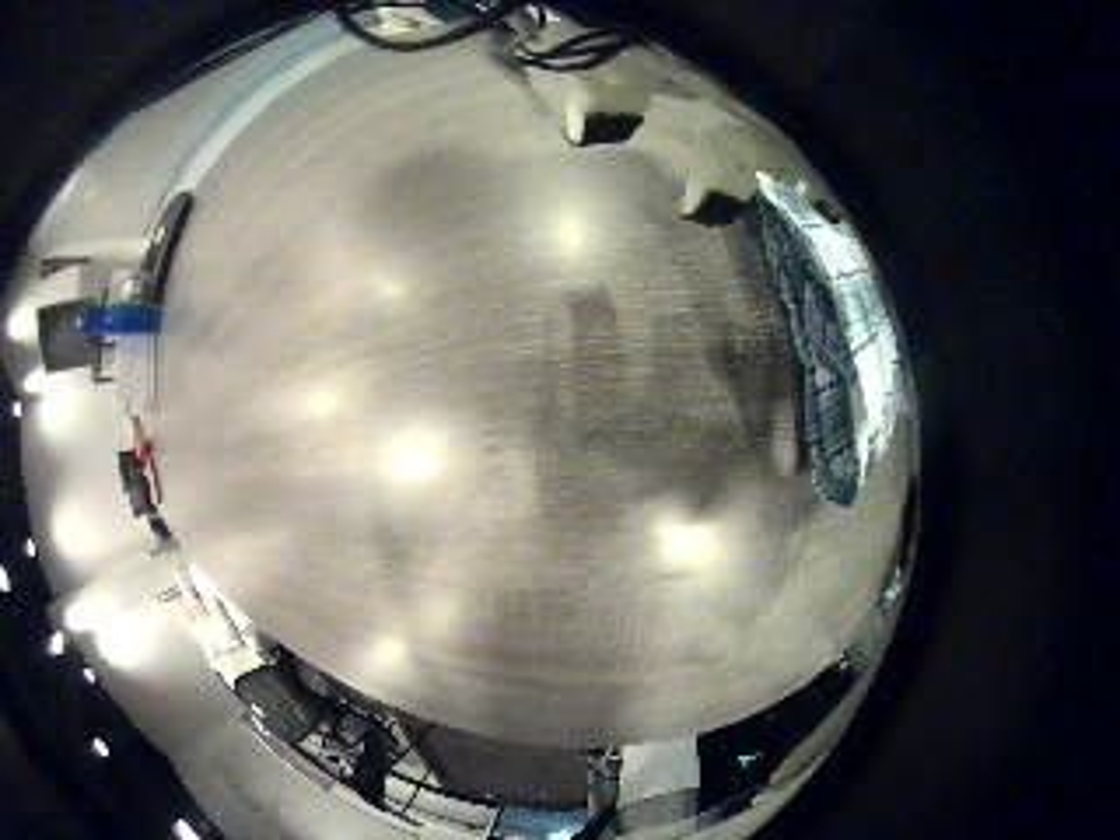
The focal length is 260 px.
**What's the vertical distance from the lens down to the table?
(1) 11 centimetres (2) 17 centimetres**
(1) 11 centimetres

